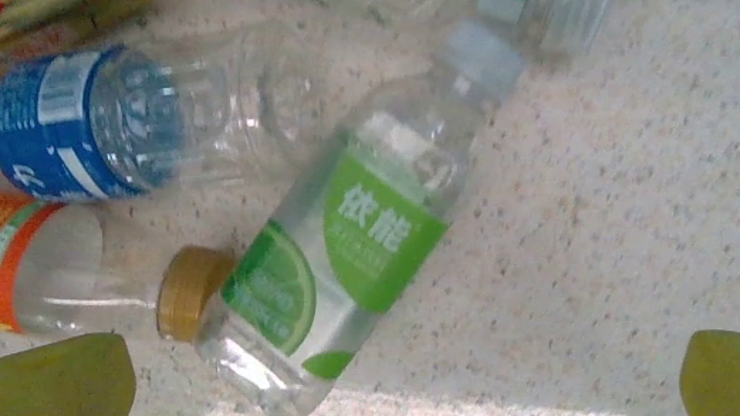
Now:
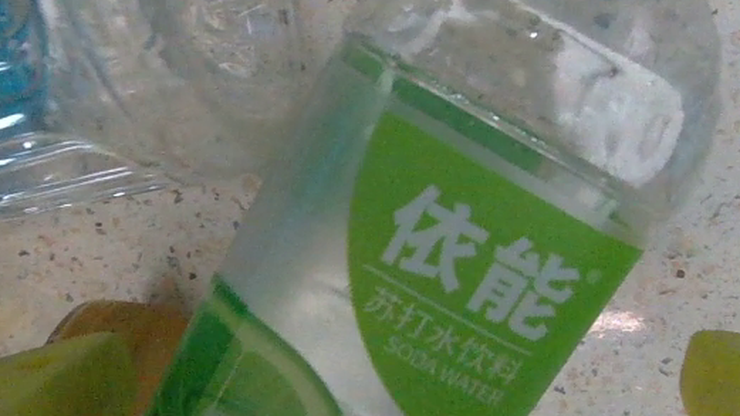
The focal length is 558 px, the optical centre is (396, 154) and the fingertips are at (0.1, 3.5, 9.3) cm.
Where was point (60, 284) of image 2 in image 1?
[168, 243]
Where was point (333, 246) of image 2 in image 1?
[319, 205]
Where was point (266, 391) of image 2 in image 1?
[283, 264]
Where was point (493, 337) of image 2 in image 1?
[376, 248]
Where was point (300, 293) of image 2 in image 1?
[304, 223]
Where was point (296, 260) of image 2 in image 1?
[304, 210]
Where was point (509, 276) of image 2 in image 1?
[385, 222]
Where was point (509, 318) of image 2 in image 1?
[383, 241]
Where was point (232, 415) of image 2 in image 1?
[267, 275]
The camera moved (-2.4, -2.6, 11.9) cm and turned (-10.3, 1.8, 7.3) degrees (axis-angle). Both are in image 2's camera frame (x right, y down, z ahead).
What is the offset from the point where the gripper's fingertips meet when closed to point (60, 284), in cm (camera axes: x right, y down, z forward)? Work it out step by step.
Same point in image 1: (168, 243)
Lens distortion: small
Corrected for the turn = (168, 243) rotated by (10.3, -1.8, -7.3) degrees = (158, 172)
Disparity in y = 172 - 284 = -112 px
Pixels from centre = 172 - 154 = 18 px
Depth = (focal length * move down - pixels from centre * move ahead) / disparity = (558 * (-2.6) - 18 * 11.9) / (-112) = (-1450.8 - 214.2) / (-112) = -1665 / (-112) = 14.9 cm
Right of the camera = (x - centre x) * depth / focal length = (60 - 396) * 14.9 / 558 = -9.0 cm
Down from the camera = (y - centre y) * depth / focal length = (284 - 154) * 14.9 / 558 = 3.5 cm
Offset = (right, down, depth) - fingertips = (-9.0, 3.5, 14.9) - (0.1, 3.5, 9.3) = (-9.1, 0.0, 5.6) cm
Between the fingers? no
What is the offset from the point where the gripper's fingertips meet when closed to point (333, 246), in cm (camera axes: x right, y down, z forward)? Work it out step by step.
Same point in image 1: (319, 205)
Lens distortion: small
Corrected for the turn = (319, 205) rotated by (10.3, -1.8, -7.3) degrees = (302, 115)
Disparity in y = 115 - 246 = -131 px
Pixels from centre = 115 - 154 = -39 px
Depth = (focal length * move down - pixels from centre * move ahead) / disparity = (558 * (-2.6) - (-39) * 11.9) / (-131) = (-1450.8 - (-464.1)) / (-131) = -986.7 / (-131) = 7.5 cm
Right of the camera = (x - centre x) * depth / focal length = (333 - 396) * 7.5 / 558 = -0.8 cm
Down from the camera = (y - centre y) * depth / focal length = (246 - 154) * 7.5 / 558 = 1.2 cm
Offset = (right, down, depth) - fingertips = (-0.8, 1.2, 7.5) - (0.1, 3.5, 9.3) = (-0.9, -2.3, -1.8) cm
Between the fingers? no
